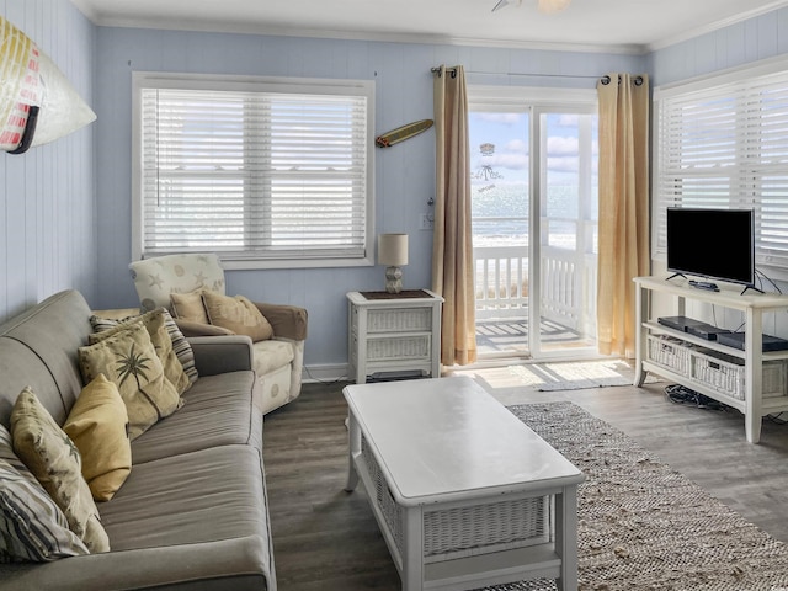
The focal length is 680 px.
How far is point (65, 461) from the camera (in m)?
1.644
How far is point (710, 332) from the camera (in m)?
4.156
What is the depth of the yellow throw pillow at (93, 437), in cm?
210.0
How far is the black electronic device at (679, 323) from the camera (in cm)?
449.2
